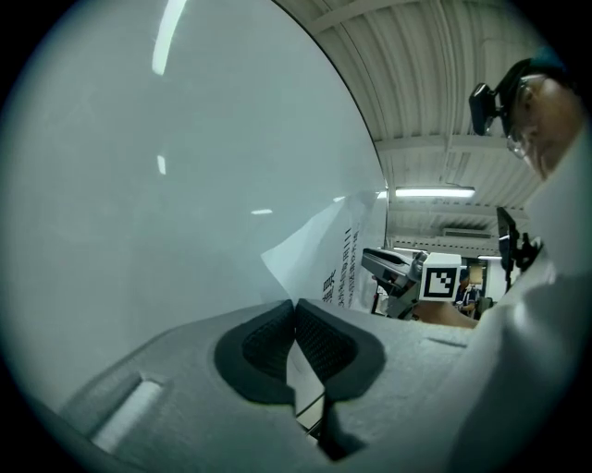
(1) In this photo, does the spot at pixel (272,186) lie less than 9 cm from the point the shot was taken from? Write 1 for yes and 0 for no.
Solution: 0
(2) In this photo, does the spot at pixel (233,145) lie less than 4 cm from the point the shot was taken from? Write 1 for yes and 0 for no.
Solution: 0
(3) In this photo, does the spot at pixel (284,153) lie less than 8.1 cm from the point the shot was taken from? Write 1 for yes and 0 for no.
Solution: 0
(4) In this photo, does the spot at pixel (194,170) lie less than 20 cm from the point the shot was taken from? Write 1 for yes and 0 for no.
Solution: 1
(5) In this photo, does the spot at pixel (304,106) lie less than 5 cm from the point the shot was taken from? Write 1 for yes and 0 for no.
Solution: 0
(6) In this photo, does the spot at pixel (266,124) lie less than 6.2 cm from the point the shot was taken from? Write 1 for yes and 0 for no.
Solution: 0
